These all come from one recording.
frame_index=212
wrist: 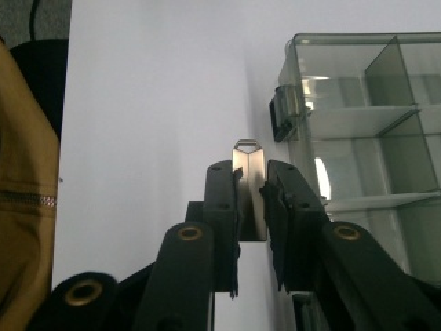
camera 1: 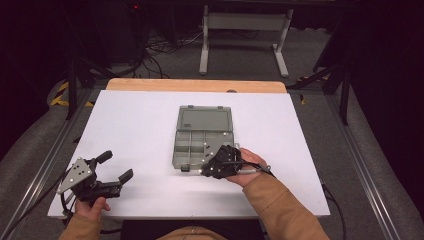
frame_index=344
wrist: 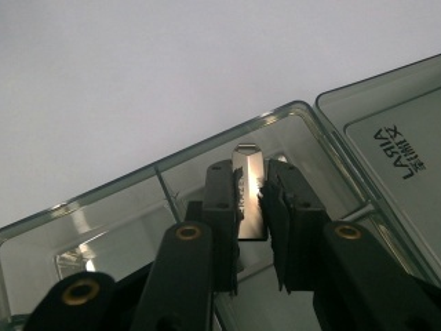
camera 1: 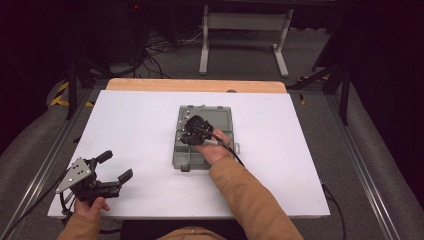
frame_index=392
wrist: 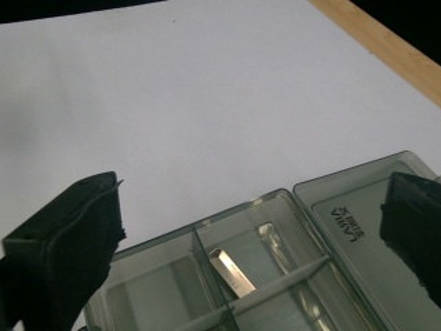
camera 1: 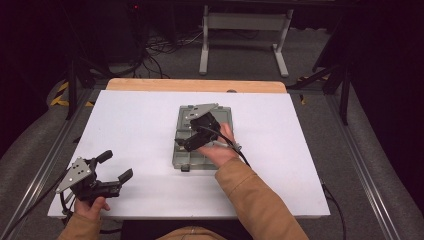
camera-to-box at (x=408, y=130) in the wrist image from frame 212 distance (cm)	16.8
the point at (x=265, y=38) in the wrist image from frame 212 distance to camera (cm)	22.0
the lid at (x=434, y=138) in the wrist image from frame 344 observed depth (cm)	14.8
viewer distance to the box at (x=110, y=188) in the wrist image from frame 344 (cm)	10.9
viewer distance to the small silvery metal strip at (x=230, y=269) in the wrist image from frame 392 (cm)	19.8
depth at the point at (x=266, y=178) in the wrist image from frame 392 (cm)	24.8
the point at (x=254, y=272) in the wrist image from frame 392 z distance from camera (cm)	19.9
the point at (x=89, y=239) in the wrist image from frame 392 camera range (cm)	7.1
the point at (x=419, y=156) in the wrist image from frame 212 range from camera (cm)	16.1
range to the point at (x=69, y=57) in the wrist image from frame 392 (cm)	32.4
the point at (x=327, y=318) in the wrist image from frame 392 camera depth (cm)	18.6
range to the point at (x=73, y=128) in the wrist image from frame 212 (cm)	18.9
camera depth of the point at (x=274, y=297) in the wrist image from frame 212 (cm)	16.9
